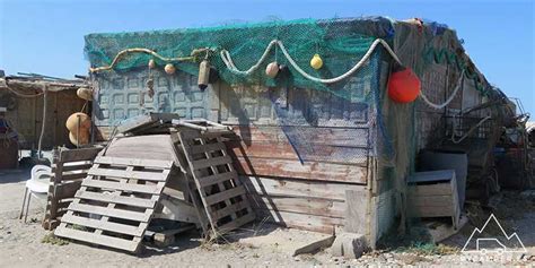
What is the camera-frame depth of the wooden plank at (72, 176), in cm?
752.1
